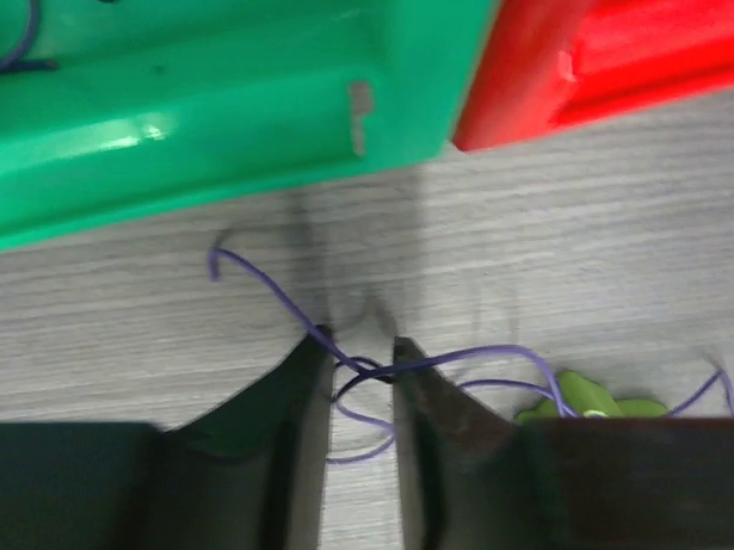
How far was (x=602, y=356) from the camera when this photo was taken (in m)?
0.168

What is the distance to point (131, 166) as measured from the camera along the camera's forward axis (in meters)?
0.080

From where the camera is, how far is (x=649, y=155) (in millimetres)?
132

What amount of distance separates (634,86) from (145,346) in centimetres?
13.4

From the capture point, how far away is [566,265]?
5.81 inches

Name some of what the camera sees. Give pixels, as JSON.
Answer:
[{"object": "purple cable", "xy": [483, 351]}]

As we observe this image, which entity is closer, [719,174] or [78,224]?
[78,224]

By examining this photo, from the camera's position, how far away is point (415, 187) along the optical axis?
130 mm

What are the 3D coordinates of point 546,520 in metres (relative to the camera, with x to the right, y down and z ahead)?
(0.011, 0.015, 0.031)

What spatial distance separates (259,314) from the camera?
0.144 meters

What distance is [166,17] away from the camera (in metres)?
0.102

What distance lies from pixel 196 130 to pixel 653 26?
0.218ft

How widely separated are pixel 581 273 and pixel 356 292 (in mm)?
66

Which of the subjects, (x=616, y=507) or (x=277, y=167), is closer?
(x=616, y=507)

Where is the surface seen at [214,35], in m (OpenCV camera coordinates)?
(-0.031, -0.049, 0.105)

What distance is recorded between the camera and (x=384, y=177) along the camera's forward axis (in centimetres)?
12.7

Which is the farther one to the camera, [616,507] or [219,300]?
[219,300]
